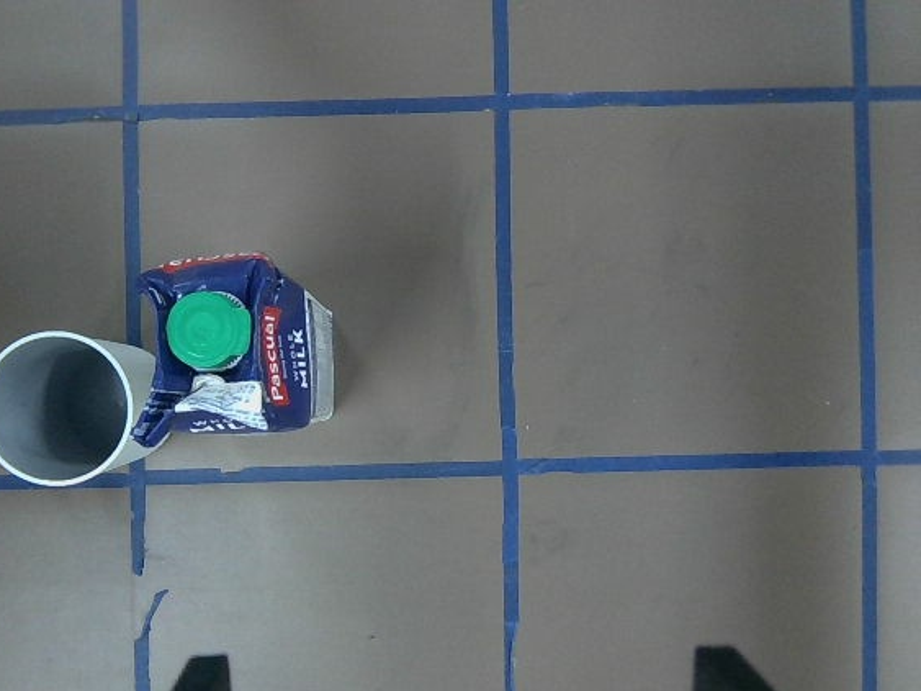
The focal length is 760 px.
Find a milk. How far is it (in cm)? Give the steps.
Pixel: (239, 361)
Edges: (228, 254), (234, 432)
Apparent size = √((234 - 228)² + (432 - 254)²) = 178 px
True size ≈ 7.7 cm
Depth = focal length × true size / apparent size = 760 × 7.7 / 178 = 32.9 cm
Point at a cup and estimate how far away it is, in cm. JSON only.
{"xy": [54, 411], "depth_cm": 48.3}
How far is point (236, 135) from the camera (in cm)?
49.6
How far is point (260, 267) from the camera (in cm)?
31.7
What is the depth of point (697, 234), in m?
0.498
